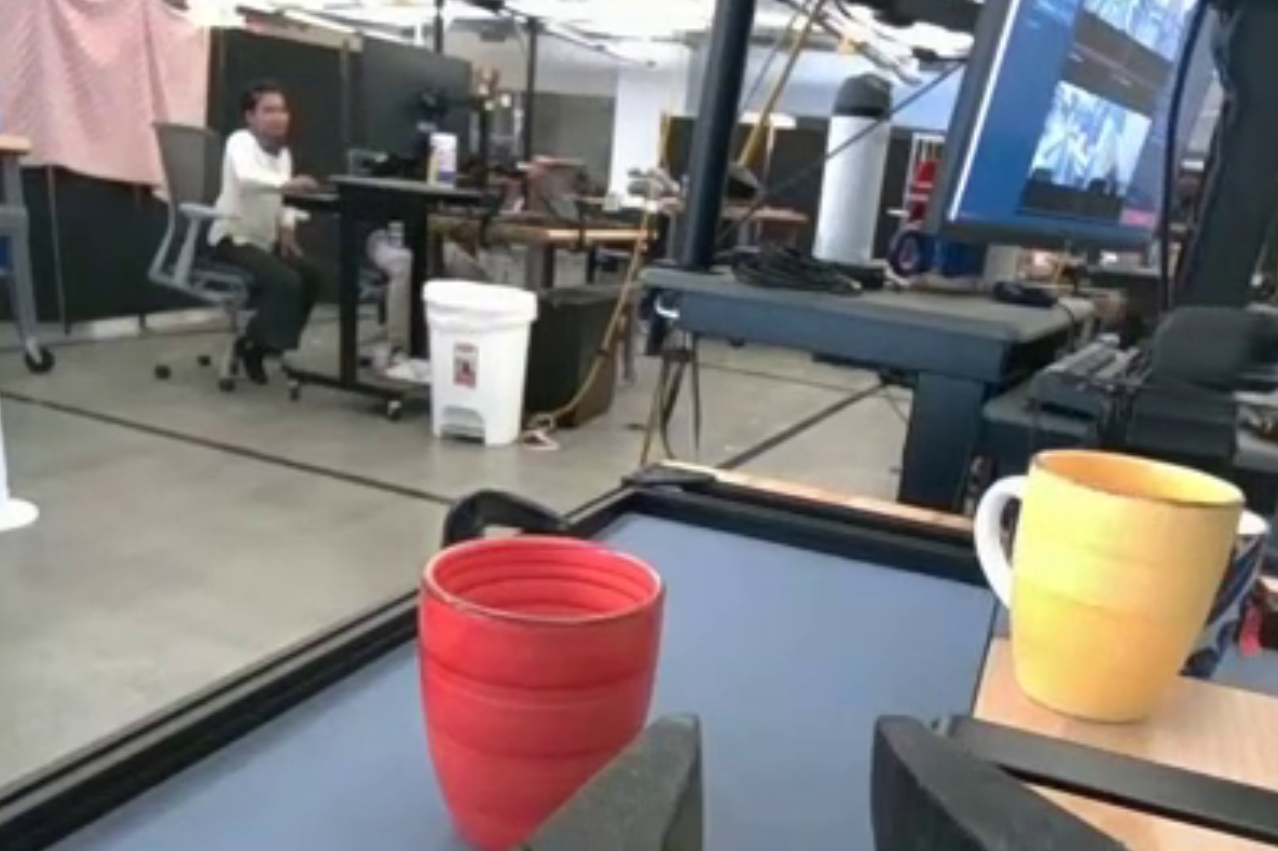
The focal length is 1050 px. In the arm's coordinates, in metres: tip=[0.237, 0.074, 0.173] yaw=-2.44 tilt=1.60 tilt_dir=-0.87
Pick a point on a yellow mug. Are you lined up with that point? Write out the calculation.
Yellow mug: at (1127, 519)
Going straight down, the gripper lands: below the picture
Offset right in the picture ≈ 0.166 m
Offset up in the picture ≈ 0.303 m
Picture right, in the arm's axes = (cos(yaw), sin(yaw)) = (cos(-2.44), sin(-2.44)) = (-0.764, -0.645)
Picture up, in the arm's axes = (-sin(yaw), cos(yaw)) = (0.645, -0.764)
Move = offset right × picture right + offset up × picture up = 0.166 × (-0.764, -0.645) + 0.303 × (0.645, -0.764) = (0.069, -0.339) m
Target = tip + move = (0.237, 0.074) + (0.069, -0.339) = (0.306, -0.265) m
Distance to move = √(0.069² + (-0.339)²) = 0.346 m
Lined up (within 0.02 m)? 0.346 ≥ 0.02, so no
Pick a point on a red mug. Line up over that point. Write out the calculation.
Red mug: at (496, 707)
Going straight down, the gripper lands: below the picture
Offset right in the picture ≈ -0.068 m
Offset up in the picture ≈ 0.231 m
Picture right, in the arm's axes = (cos(yaw), sin(yaw)) = (cos(-2.44), sin(-2.44)) = (-0.764, -0.645)
Picture up, in the arm's axes = (-sin(yaw), cos(yaw)) = (0.645, -0.764)
Move = offset right × picture right + offset up × picture up = -0.068 × (-0.764, -0.645) + 0.231 × (0.645, -0.764) = (0.201, -0.133) m
Target = tip + move = (0.237, 0.074) + (0.201, -0.133) = (0.438, -0.059) m
Distance to move = √(0.201² + (-0.133)²) = 0.241 m
Already lined up (within 0.02 m)? 0.241 ≥ 0.02, so no
